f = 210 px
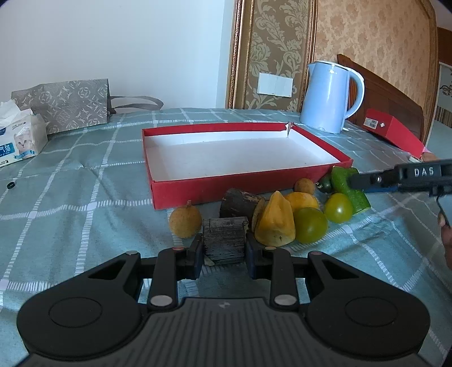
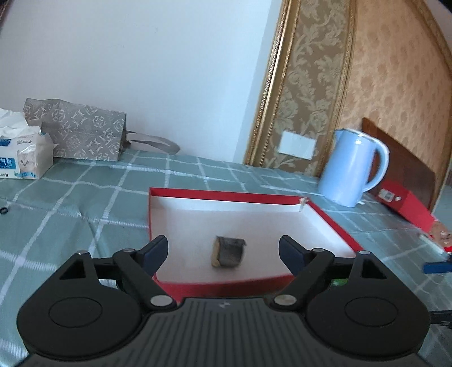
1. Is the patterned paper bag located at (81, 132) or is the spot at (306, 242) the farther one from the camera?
The patterned paper bag located at (81, 132) is further away.
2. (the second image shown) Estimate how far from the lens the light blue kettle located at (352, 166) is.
Somewhere near 56.0cm.
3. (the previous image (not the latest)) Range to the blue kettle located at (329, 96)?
It's 56.7cm away.
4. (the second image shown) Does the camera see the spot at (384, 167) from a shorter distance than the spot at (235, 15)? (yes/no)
yes
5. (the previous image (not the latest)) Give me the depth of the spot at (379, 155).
Approximately 48.2cm.
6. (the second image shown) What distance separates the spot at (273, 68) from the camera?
Approximately 65.6cm.
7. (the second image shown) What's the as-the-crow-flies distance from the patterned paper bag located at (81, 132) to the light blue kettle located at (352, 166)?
I'd say 74.4cm.
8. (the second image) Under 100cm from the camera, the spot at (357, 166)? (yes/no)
yes
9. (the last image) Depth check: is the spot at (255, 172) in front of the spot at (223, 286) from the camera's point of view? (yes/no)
no
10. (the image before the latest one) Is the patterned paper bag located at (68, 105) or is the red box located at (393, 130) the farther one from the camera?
the red box
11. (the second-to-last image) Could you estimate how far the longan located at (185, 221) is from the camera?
Estimated at 17.9cm.
